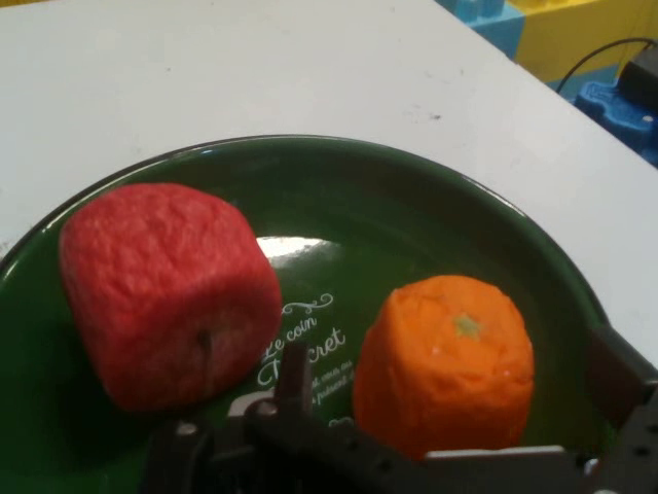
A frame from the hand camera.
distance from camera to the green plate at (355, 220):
11.4 in
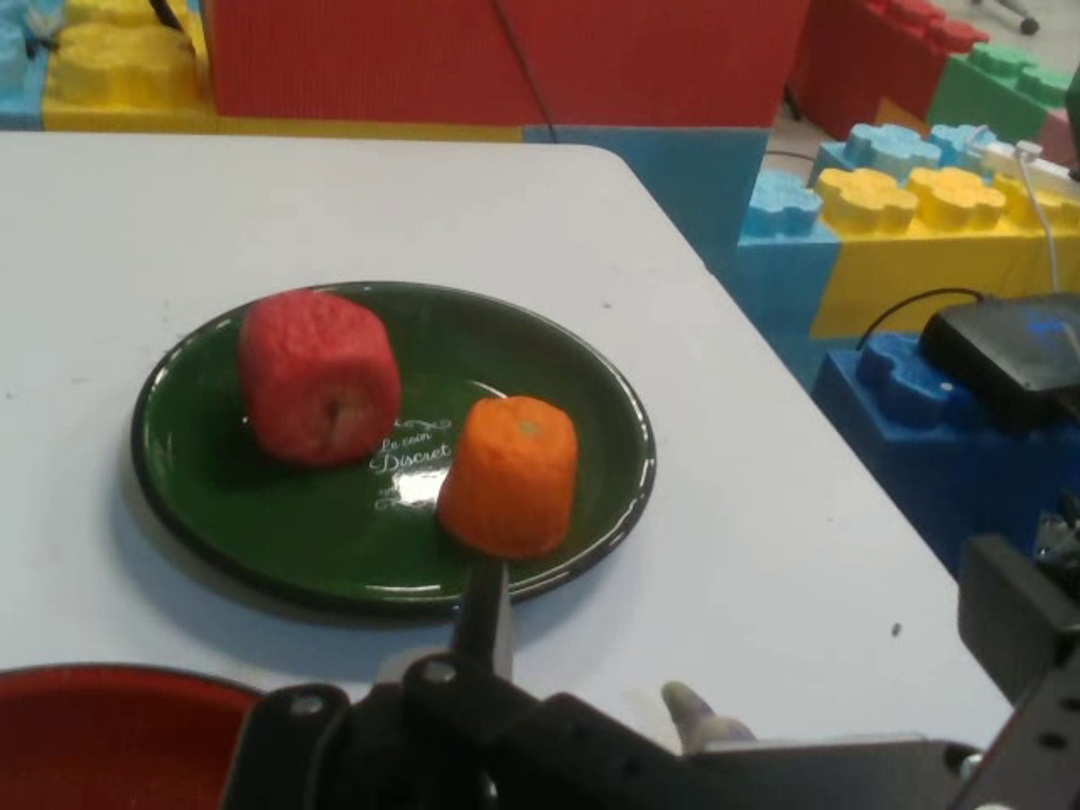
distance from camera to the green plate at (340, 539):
16.8 in
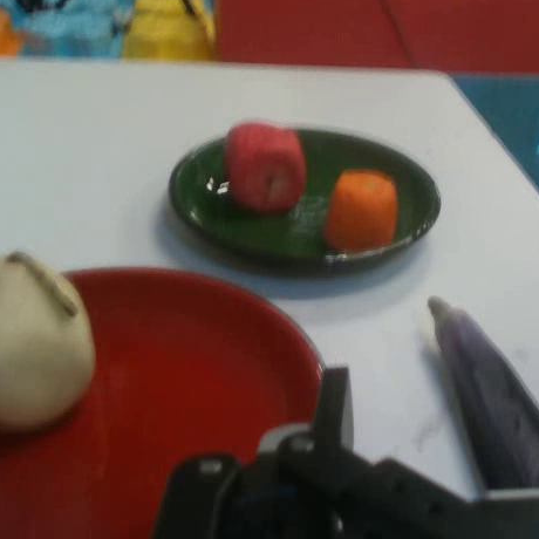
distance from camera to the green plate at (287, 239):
22.8 in
